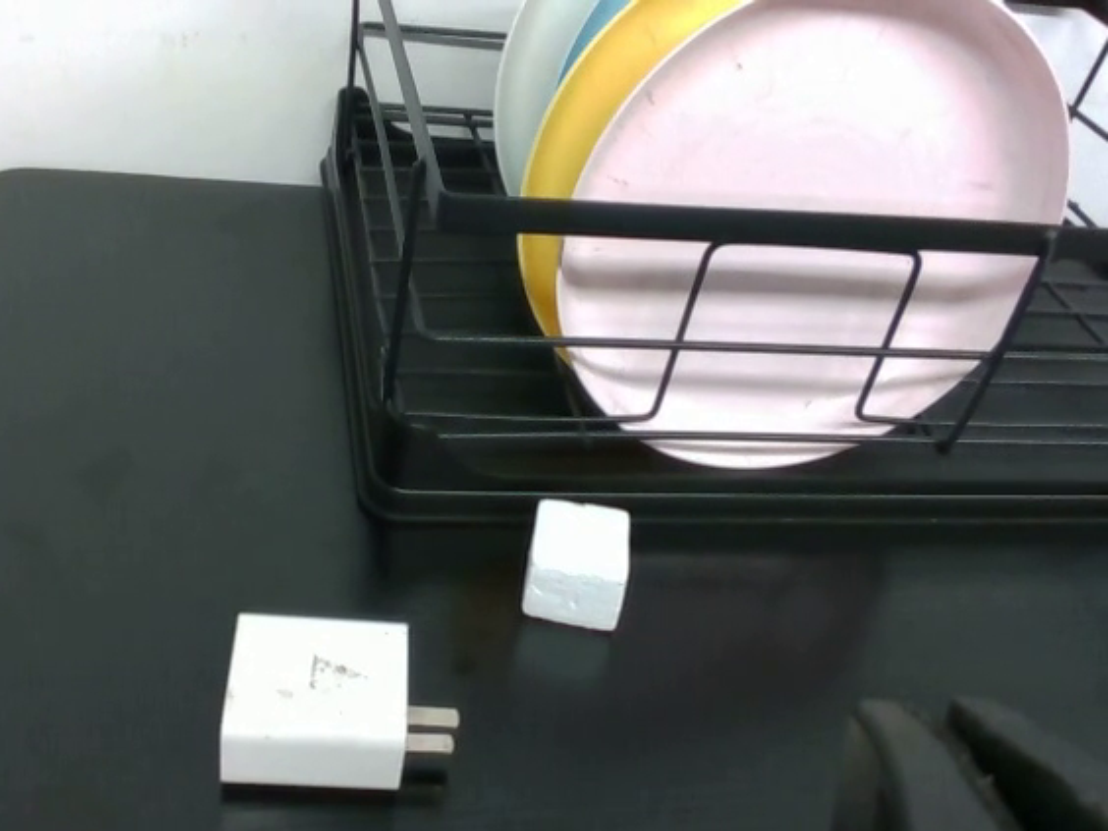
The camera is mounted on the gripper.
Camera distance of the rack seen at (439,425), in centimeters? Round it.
49
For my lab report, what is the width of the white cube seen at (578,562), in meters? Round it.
0.03
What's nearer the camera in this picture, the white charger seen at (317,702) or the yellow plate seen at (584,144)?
white charger
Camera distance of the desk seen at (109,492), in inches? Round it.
18
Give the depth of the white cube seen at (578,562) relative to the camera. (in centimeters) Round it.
41
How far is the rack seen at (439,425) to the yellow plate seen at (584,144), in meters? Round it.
0.12
